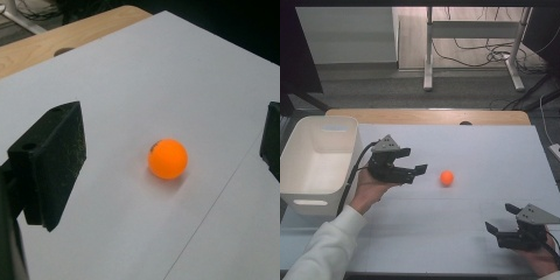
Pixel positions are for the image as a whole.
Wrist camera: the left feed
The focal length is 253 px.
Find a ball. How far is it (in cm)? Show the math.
Pixel: (167, 159)
Opposite edges: (168, 138), (168, 180)
Size in the image = 180 - 138 = 42 px
True size ≈ 4.1 cm
Distance = focal length × true size / size in the image = 253 × 4.1 / 42 = 24.7 cm
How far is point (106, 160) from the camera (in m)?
0.27
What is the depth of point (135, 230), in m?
0.22
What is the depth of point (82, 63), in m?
0.38
